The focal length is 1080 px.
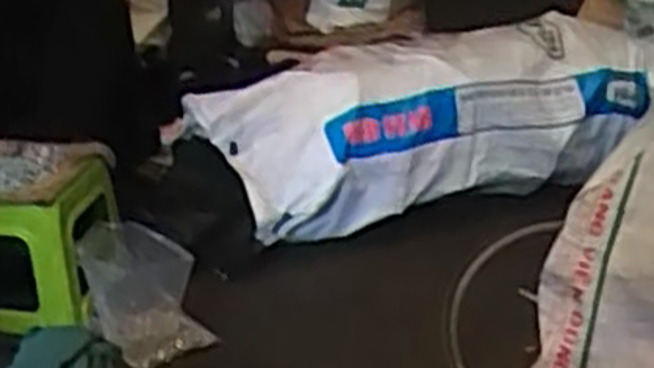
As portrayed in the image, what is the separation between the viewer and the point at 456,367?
1577mm

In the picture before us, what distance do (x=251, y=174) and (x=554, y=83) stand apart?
25.02 inches

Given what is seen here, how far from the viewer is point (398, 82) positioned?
2037 millimetres

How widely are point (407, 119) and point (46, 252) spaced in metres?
0.705

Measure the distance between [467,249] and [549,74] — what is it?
629 millimetres

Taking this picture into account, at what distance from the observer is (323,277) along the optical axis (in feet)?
5.812

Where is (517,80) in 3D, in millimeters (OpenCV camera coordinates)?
(367, -199, 2104)

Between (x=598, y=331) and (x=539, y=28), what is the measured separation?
4.605 ft

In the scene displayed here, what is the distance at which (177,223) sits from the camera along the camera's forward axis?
6.698 feet

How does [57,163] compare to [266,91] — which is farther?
[266,91]

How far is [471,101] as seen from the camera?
80.58 inches

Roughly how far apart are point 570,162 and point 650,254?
4.044 ft

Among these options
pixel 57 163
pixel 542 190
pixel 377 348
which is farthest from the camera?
pixel 542 190

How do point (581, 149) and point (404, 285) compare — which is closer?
point (404, 285)

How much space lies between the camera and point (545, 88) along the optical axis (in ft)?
6.920

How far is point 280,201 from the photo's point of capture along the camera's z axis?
193.6 centimetres

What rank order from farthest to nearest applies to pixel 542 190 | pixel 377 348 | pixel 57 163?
pixel 542 190 → pixel 57 163 → pixel 377 348

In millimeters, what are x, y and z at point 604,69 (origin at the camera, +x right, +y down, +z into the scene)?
(549, -226, 2167)

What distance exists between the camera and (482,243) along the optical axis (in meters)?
1.616

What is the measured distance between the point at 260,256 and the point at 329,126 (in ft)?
0.914

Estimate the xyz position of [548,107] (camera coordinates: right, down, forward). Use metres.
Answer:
(0.425, -0.148, 2.099)

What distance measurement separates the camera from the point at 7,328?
5.529 feet

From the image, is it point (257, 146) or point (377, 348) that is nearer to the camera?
point (377, 348)
